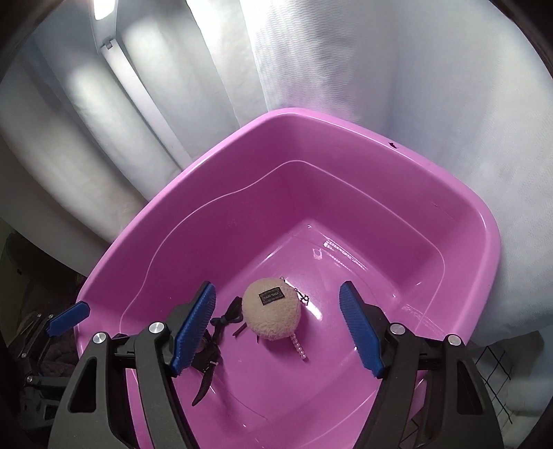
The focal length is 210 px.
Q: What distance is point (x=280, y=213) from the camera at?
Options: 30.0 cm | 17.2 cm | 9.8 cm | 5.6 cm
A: 30.0 cm
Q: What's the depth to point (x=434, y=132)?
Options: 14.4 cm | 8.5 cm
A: 14.4 cm
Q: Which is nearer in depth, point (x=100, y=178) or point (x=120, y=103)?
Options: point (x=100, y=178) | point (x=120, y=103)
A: point (x=120, y=103)
